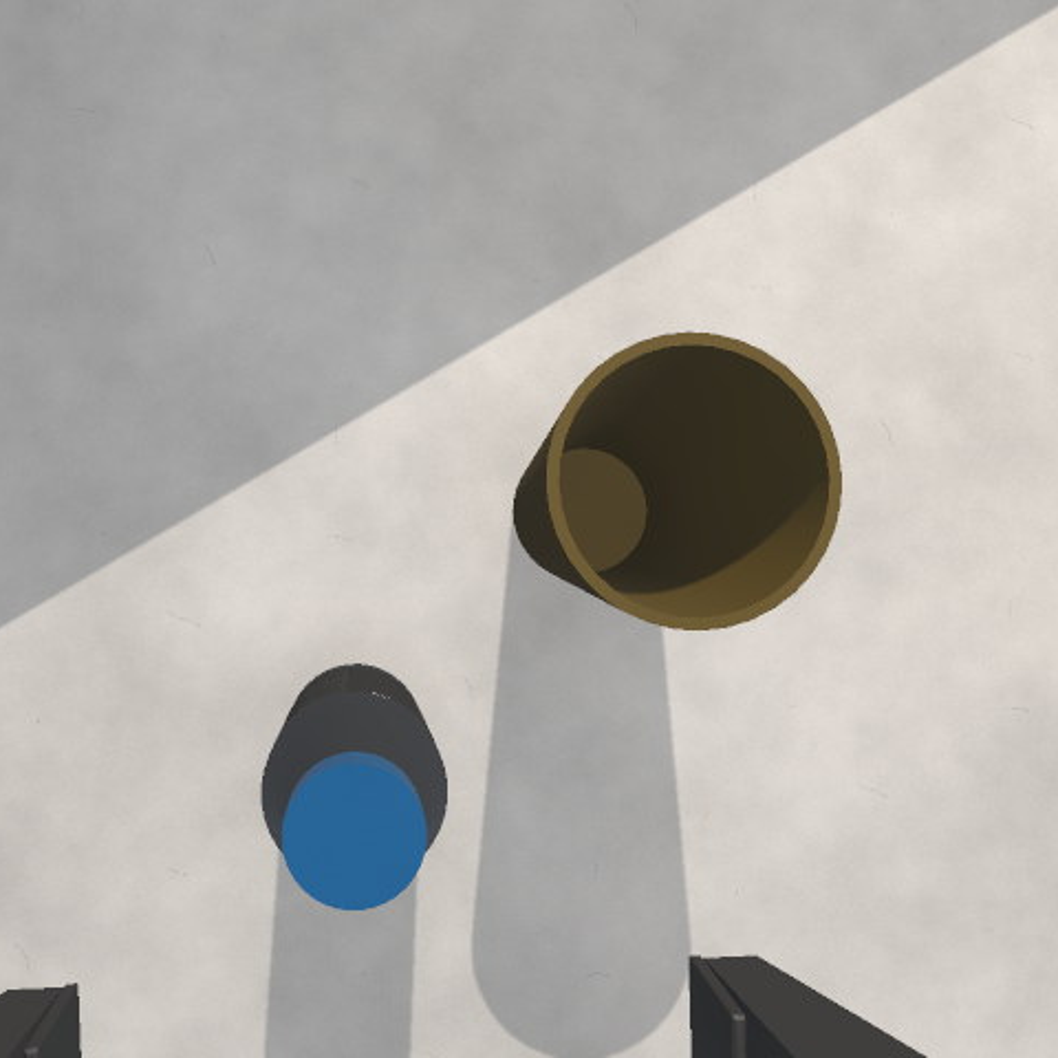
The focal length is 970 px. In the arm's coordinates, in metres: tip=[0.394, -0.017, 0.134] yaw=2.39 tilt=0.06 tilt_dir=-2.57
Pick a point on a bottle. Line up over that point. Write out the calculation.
Bottle: at (353, 792)
Where the gripper would land: (374, 837)
Offset right in the image ≈ -0.005 m
Offset up in the image ≈ 0.009 m
Image right, in the arm's axes = (cos(yaw), sin(yaw)) = (cos(2.39), sin(2.39)) = (-0.731, 0.683)
Image up, in the arm's axes = (-sin(yaw), cos(yaw)) = (-0.683, -0.731)
Move = offset right × image right + offset up × image up = -0.005 × (-0.731, 0.683) + 0.009 × (-0.683, -0.731) = (-0.002, -0.010) m
New position = tip + move = (0.394, -0.017) + (-0.002, -0.010) = (0.392, -0.027) m
Length of the move = √((-0.002)² + (-0.010)²) = 0.010 m
Lined up before moving (within 0.02 m)? 0.010 < 0.02, so yes
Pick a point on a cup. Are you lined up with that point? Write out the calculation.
Cup: at (684, 483)
Where the gripper would land: (374, 837)
Offset right in the image ≈ 0.102 m
Offset up in the image ≈ 0.079 m
Image right, in the arm's axes = (cos(yaw), sin(yaw)) = (cos(2.39), sin(2.39)) = (-0.731, 0.683)
Image up, in the arm's axes = (-sin(yaw), cos(yaw)) = (-0.683, -0.731)
Move = offset right × image right + offset up × image up = 0.102 × (-0.731, 0.683) + 0.079 × (-0.683, -0.731) = (-0.129, 0.012) m
New position = tip + move = (0.394, -0.017) + (-0.129, 0.012) = (0.265, -0.005) m
Length of the move = √((-0.129)² + 0.012²) = 0.130 m
Lined up (within 0.02 m)? 0.130 ≥ 0.02, so no
